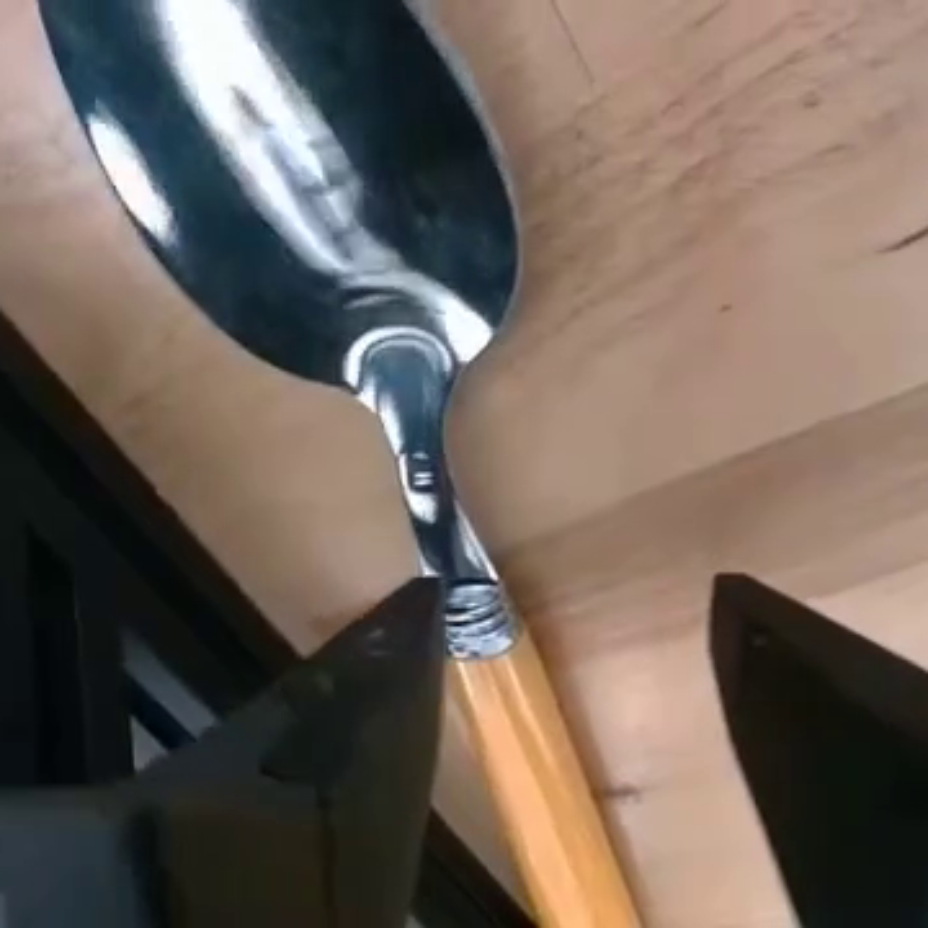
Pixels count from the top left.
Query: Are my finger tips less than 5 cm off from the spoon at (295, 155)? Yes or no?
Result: no
